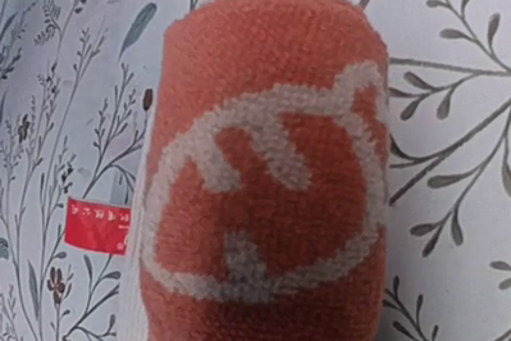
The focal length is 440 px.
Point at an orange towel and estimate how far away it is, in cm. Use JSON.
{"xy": [265, 224], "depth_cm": 6.9}
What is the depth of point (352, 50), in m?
0.073
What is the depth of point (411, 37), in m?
0.108
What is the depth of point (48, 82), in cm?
19.8
